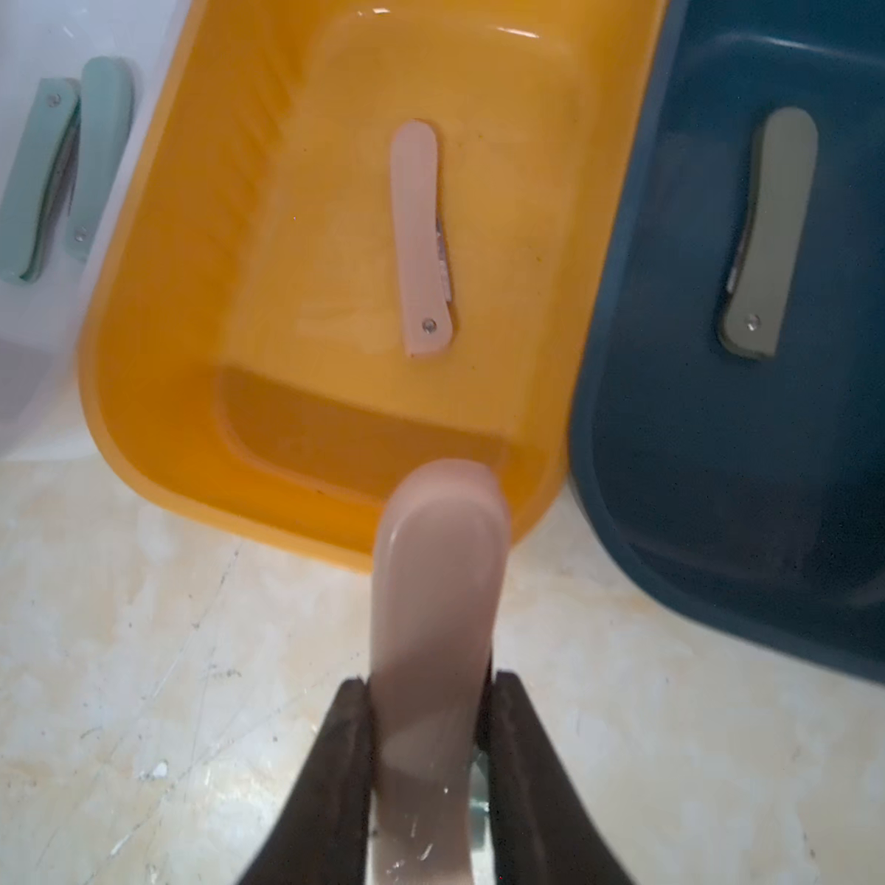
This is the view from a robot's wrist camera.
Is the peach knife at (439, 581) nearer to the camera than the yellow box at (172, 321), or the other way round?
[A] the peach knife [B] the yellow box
[A] the peach knife
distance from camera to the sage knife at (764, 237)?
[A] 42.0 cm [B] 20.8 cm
[B] 20.8 cm
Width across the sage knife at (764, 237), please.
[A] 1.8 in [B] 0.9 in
[B] 0.9 in
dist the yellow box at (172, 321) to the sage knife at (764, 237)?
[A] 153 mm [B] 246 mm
[B] 246 mm
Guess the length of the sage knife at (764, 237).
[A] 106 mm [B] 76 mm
[A] 106 mm
